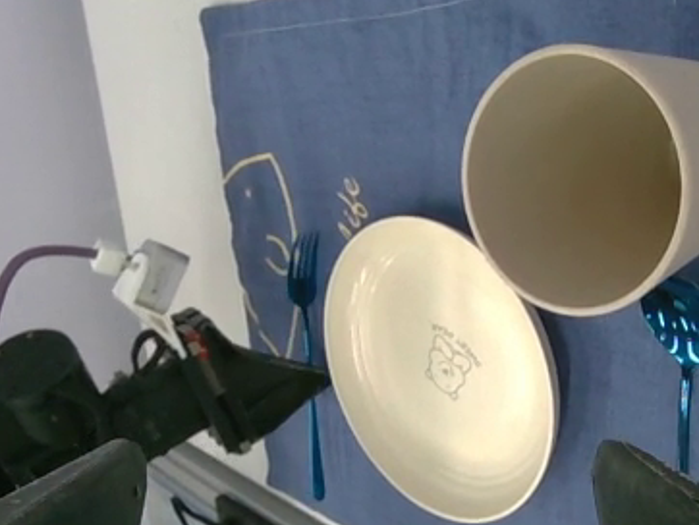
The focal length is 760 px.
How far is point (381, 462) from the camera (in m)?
0.541
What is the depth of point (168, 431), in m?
0.512
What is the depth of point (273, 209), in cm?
58.6
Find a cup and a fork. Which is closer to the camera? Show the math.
Cup: pixel (620, 165), depth ≈ 31.5 cm
Fork: pixel (311, 425), depth ≈ 62.0 cm
Compare the depths: 31.5 < 62.0
Answer: cup
